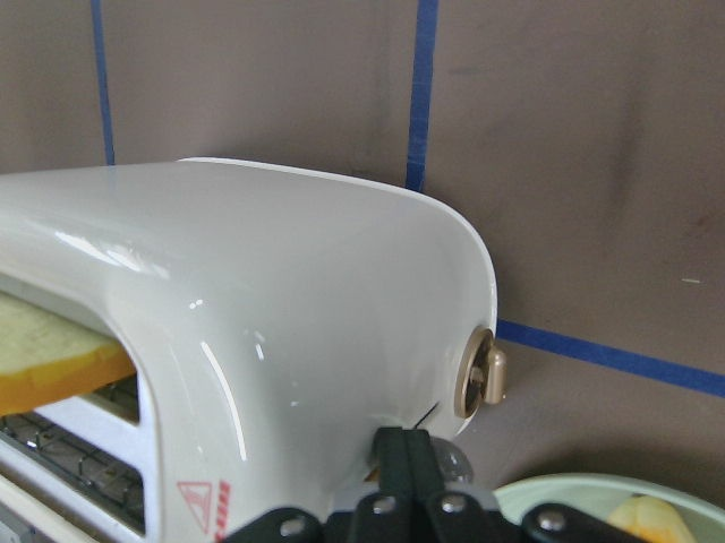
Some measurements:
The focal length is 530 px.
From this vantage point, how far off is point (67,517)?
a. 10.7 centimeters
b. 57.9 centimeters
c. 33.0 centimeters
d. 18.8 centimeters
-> d
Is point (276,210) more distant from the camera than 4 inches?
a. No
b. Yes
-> b
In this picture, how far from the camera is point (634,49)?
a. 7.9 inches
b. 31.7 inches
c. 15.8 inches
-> a
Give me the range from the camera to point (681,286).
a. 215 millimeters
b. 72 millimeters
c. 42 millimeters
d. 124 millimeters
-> a
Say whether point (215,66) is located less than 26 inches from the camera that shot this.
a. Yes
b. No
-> a
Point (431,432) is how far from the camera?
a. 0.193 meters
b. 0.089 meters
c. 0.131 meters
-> a
